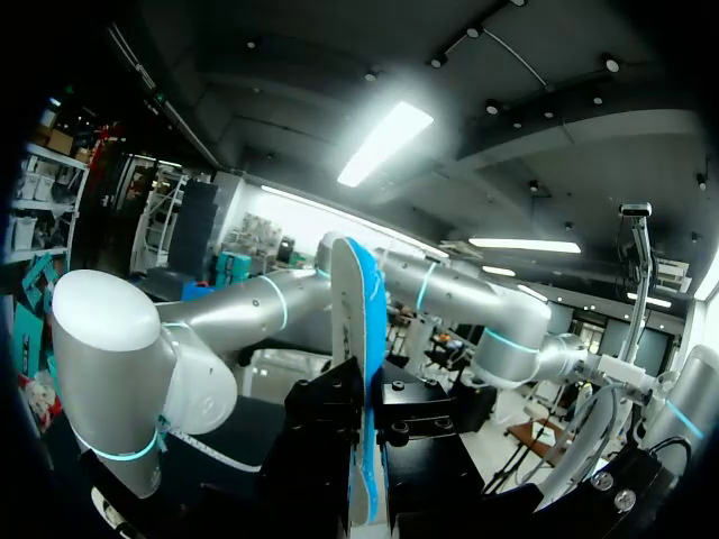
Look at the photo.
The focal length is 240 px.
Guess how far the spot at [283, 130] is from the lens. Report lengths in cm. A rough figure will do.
~380 centimetres
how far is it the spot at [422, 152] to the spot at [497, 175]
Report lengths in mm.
~1214 millimetres
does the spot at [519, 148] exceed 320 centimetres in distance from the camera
No
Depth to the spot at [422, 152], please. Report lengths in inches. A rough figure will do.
~120 inches
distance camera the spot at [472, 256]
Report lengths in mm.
~6593 millimetres
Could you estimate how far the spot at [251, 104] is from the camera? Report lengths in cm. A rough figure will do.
~290 centimetres
